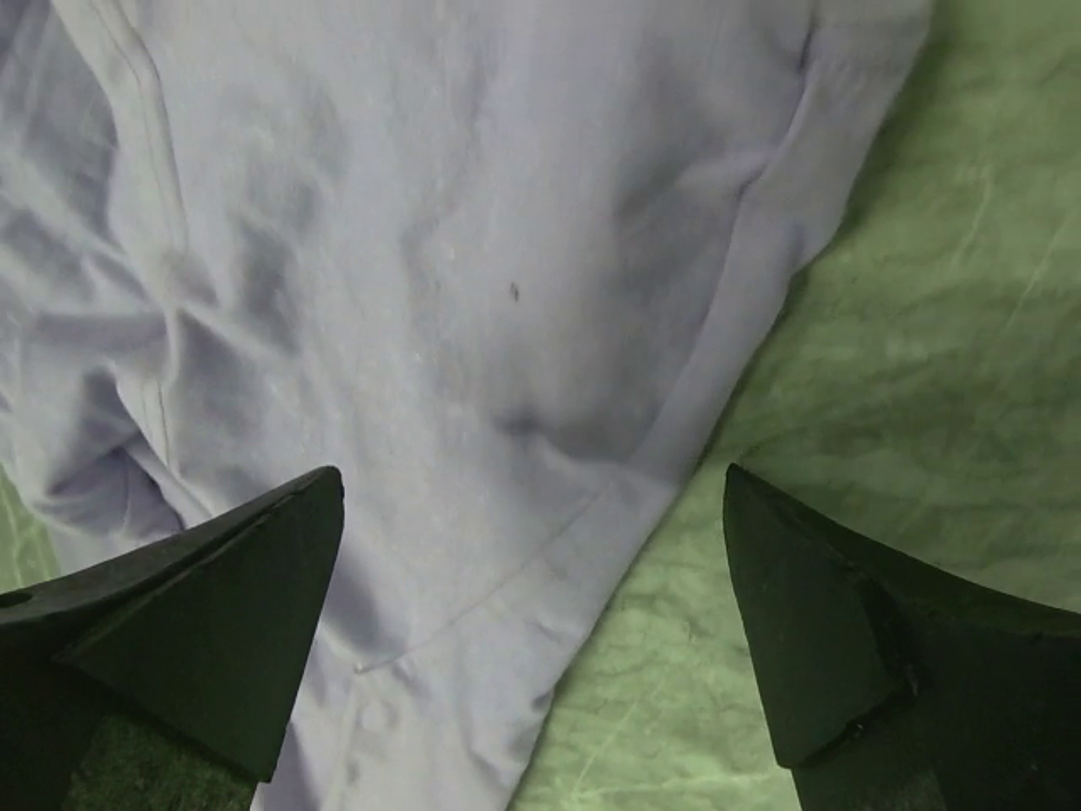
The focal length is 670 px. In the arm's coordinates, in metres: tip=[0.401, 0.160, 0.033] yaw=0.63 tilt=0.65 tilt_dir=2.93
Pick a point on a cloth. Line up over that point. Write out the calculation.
Cloth: pixel (467, 254)
Where the gripper would land: (562, 454)
Error right in the image ≈ -0.024 m
Error up in the image ≈ 0.047 m
Image right, in the arm's axes = (cos(yaw), sin(yaw)) = (cos(0.63), sin(0.63)) = (0.808, 0.589)
Image up, in the arm's axes = (-sin(yaw), cos(yaw)) = (-0.589, 0.808)
Move = error right × image right + error up × image up = -0.024 × (0.808, 0.589) + 0.047 × (-0.589, 0.808) = (-0.047, 0.024) m
Target = tip + move = (0.401, 0.160) + (-0.047, 0.024) = (0.354, 0.184) m
Length of the move = √((-0.047)² + 0.024²) = 0.053 m
Lined up before moving (within 0.02 m)? 0.053 ≥ 0.02, so no
